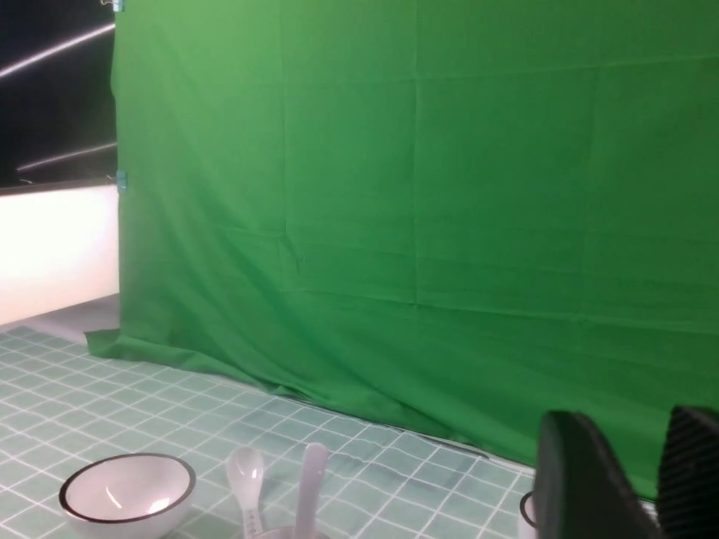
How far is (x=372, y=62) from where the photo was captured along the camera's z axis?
0.79 meters

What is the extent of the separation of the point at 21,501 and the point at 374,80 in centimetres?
57.4

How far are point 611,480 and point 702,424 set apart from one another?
0.02 meters

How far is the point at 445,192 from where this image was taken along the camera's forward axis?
0.77 metres

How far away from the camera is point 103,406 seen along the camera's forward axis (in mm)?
870

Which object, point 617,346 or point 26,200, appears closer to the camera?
point 617,346

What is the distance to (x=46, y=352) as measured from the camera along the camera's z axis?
3.398 feet

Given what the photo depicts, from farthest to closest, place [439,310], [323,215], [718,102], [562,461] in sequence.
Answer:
[323,215]
[439,310]
[718,102]
[562,461]

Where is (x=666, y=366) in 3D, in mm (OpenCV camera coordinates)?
(312, 99, 682)

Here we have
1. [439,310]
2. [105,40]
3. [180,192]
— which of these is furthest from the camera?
[105,40]

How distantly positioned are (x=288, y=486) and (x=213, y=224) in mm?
404

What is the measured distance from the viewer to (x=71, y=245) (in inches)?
69.25

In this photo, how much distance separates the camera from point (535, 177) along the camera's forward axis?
717mm

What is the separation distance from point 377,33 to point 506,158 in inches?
8.18

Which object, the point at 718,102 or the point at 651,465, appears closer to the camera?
the point at 718,102

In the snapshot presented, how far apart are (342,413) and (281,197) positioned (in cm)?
28.8

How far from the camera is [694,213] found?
650mm

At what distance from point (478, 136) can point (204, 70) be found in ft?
1.29

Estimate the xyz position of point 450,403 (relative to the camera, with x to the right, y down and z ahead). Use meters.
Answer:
(0.108, 0.158, 0.797)

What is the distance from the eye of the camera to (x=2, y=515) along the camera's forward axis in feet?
2.11

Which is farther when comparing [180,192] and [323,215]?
[180,192]

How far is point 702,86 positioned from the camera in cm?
63.0

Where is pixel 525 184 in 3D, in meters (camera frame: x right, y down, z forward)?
(0.177, -0.091, 0.723)
